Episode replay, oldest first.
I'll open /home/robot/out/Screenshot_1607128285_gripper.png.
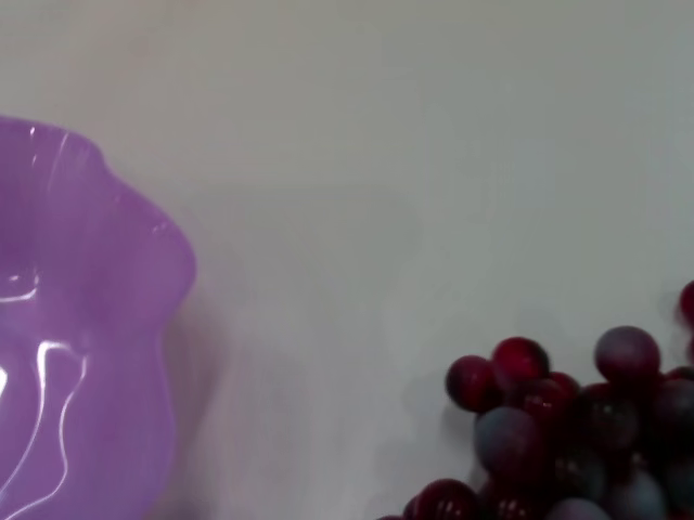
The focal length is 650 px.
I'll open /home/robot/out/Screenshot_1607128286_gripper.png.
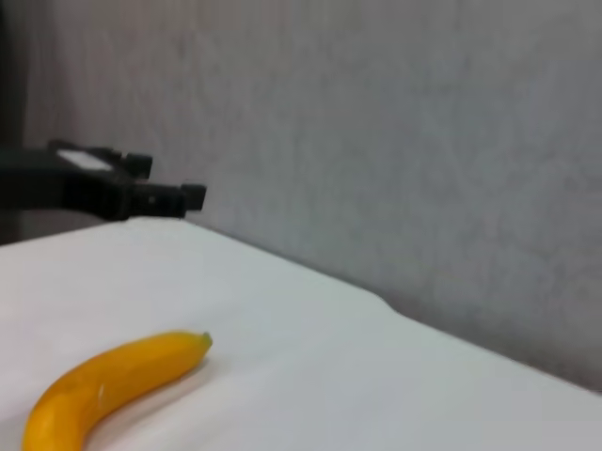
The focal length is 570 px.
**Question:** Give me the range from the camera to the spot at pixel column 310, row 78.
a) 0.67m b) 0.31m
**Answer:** a)

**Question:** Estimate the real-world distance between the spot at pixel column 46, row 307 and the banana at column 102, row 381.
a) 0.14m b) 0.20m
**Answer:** b)

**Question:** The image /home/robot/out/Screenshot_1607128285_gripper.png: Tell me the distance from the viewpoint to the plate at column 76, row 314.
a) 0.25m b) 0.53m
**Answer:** a)

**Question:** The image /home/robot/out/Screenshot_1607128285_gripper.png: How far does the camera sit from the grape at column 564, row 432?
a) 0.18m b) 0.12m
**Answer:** a)

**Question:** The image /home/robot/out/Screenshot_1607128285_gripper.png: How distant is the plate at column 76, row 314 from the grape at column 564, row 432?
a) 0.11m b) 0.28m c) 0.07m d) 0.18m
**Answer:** d)

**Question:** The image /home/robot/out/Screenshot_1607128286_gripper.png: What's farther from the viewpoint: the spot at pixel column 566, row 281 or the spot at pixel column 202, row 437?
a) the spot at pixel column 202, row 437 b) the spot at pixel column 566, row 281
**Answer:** b)

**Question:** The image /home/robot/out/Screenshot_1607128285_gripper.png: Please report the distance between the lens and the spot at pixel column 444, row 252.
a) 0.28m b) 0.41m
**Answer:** a)

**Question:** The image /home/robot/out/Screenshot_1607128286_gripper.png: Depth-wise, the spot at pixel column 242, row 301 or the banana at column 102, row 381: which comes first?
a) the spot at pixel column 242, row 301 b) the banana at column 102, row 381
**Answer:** b)

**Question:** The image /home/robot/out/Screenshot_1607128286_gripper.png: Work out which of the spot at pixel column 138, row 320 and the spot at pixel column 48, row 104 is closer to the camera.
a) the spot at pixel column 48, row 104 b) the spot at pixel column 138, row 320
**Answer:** b)

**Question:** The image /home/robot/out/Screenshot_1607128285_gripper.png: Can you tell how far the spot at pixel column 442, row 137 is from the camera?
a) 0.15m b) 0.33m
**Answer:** b)

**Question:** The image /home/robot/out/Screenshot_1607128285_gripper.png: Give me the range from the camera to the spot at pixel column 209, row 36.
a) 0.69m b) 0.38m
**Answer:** b)

